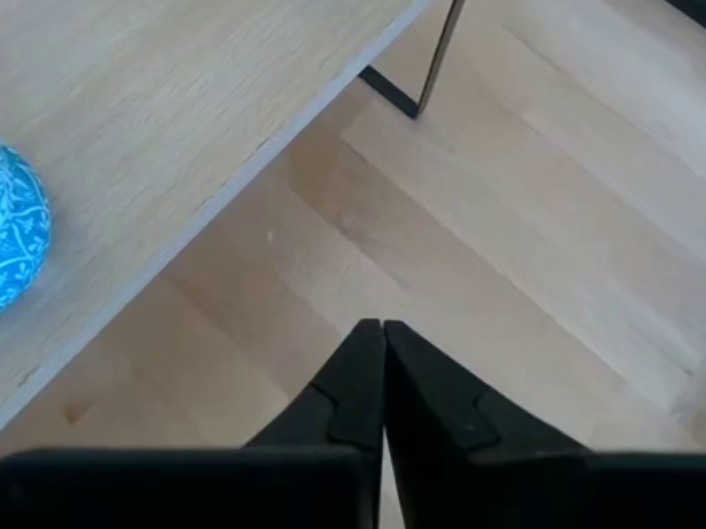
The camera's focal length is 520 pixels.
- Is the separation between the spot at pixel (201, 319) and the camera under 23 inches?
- yes
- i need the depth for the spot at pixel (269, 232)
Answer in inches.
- Roughly 12.7 inches.
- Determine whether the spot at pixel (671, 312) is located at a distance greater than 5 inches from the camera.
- yes
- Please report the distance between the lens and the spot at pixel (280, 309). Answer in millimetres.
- It's 313 millimetres away.
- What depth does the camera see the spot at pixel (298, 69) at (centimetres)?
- About 18.6 centimetres.
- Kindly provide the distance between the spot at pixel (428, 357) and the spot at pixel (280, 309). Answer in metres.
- That's roughly 0.234 metres.
